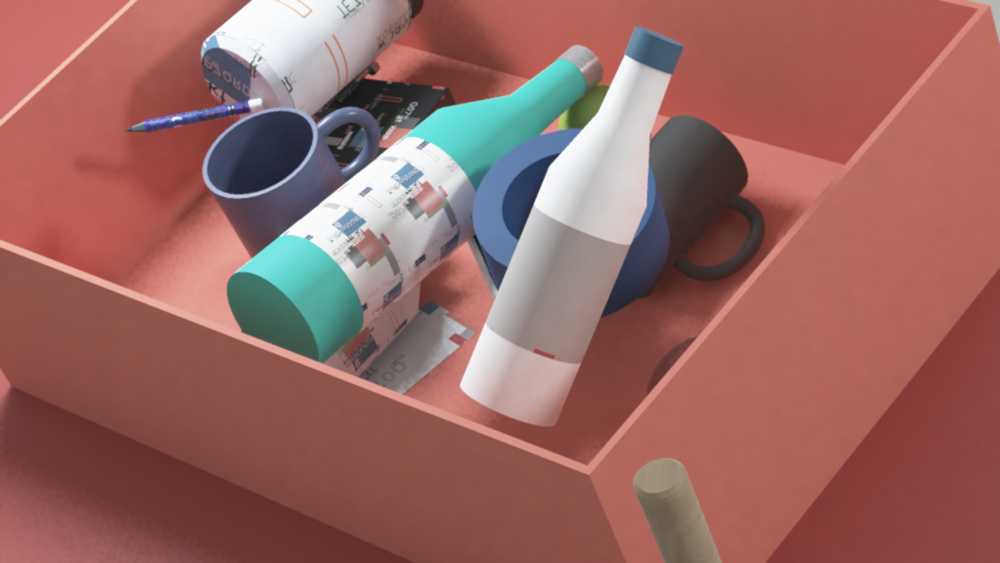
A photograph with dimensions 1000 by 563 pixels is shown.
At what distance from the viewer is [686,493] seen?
3.888 feet

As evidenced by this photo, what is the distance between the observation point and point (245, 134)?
1.79m

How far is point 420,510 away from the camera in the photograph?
1.58m

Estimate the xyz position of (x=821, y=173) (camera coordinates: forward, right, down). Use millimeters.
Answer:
(1787, 213, -71)

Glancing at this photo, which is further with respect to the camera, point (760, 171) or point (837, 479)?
point (760, 171)

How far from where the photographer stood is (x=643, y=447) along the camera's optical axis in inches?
56.72

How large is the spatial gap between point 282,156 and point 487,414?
0.23 meters

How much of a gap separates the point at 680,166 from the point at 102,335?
385 millimetres

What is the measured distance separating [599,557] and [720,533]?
0.08 m

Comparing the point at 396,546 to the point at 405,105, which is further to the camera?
the point at 405,105

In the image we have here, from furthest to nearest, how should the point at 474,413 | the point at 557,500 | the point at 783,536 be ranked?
the point at 474,413 > the point at 783,536 > the point at 557,500

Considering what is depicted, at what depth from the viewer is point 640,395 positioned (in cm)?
168.8

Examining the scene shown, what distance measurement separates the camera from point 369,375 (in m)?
1.78

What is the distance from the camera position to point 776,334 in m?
1.51

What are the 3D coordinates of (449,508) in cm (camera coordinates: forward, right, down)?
(155.7, -2.9, 13.1)

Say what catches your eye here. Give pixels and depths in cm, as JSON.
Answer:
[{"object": "pen", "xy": [198, 116], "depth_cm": 185.3}, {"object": "bolt", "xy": [357, 80], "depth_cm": 194.3}]

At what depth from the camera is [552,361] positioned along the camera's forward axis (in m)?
1.54

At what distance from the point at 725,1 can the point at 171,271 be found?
0.46 meters
